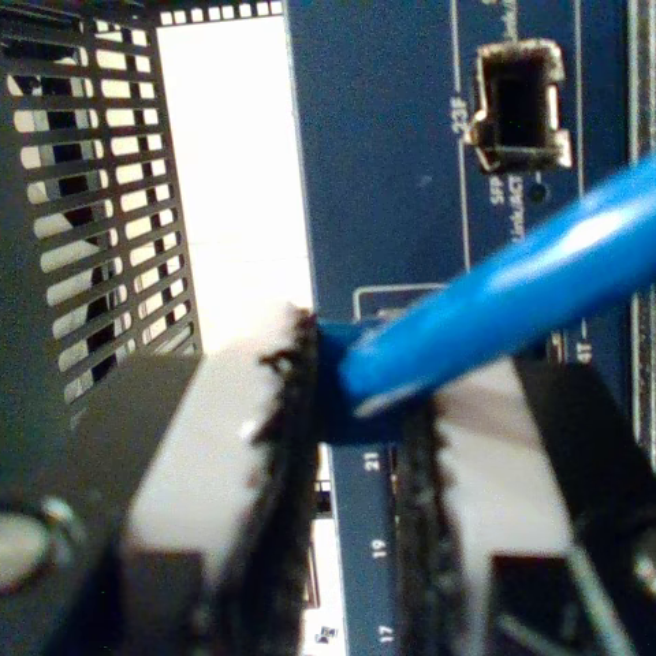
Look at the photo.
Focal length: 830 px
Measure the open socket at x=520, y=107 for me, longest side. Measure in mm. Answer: 18 millimetres, roughly.
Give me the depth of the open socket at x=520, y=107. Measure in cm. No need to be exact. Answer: It's 11 centimetres away.
